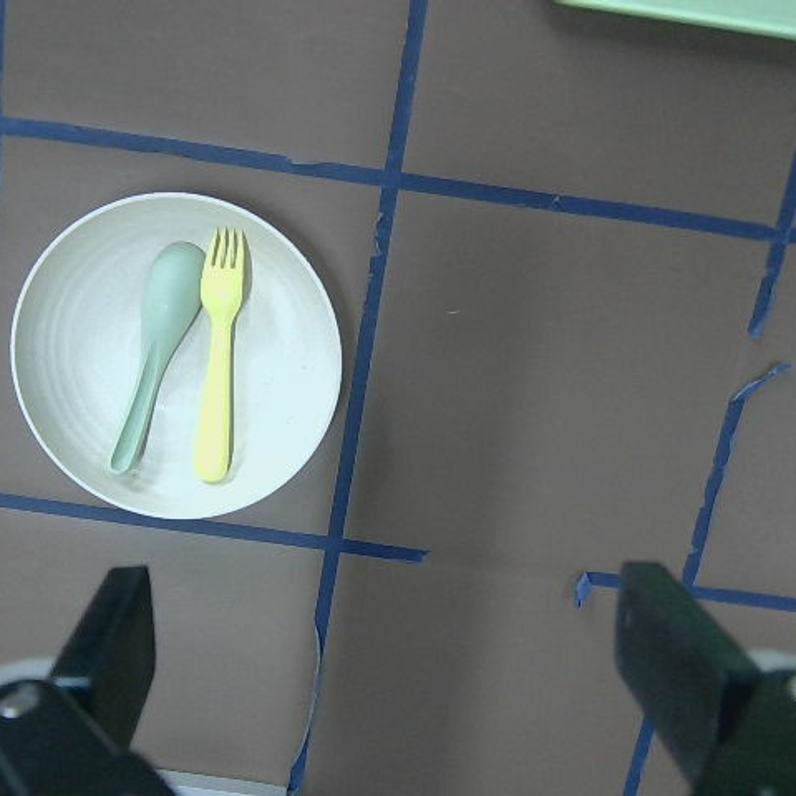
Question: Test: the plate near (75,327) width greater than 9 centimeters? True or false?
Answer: True

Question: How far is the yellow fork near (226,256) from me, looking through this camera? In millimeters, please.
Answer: 461 millimeters

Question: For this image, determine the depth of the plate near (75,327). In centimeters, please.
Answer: 48.1 centimeters

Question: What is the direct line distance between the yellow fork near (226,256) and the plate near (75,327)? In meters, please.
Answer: 0.106 meters

